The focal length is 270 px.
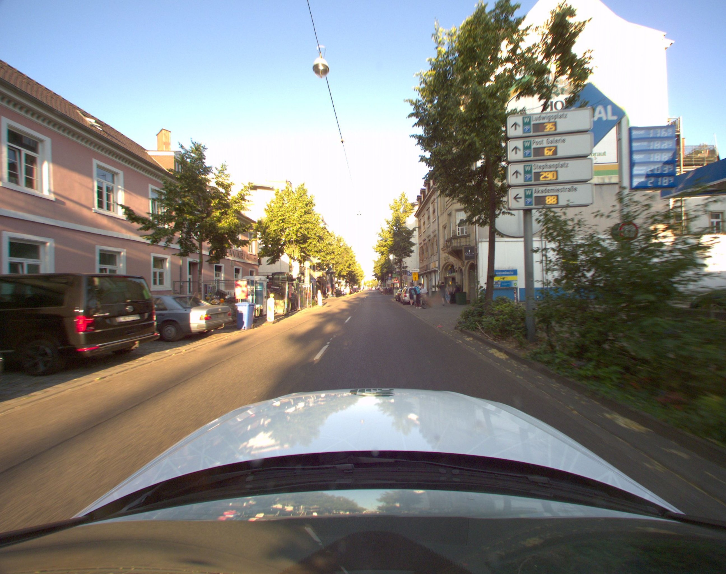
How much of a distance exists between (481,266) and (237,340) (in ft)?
51.9

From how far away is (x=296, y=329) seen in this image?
10.5 m

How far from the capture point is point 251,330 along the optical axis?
34.6 feet

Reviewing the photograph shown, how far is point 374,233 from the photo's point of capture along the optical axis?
33911 millimetres

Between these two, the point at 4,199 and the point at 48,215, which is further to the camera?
the point at 48,215

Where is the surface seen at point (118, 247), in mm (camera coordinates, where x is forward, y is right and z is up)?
(13258, -12167, 1837)

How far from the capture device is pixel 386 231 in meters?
34.8

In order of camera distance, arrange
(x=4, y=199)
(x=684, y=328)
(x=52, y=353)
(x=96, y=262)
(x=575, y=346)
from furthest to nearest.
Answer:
(x=96, y=262)
(x=4, y=199)
(x=52, y=353)
(x=575, y=346)
(x=684, y=328)

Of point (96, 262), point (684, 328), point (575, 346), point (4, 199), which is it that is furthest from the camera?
point (96, 262)

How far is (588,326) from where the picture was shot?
407 cm

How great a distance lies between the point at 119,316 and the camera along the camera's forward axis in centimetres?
579

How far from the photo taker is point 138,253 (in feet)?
47.2

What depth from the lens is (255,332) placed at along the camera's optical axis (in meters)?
10.0

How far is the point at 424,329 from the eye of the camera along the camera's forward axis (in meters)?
9.72

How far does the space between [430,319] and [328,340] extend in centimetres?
625

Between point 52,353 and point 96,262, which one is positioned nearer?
point 52,353

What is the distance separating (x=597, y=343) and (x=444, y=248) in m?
23.1

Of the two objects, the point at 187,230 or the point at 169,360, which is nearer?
the point at 169,360

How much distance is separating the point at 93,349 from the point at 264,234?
20.4 meters

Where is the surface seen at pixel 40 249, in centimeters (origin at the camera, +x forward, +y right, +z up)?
(1049, -1266, 139)

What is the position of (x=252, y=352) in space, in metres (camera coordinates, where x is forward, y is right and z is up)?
(6.64, -2.84, -1.62)

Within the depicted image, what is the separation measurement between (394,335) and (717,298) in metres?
6.52

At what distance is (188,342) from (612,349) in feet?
33.4
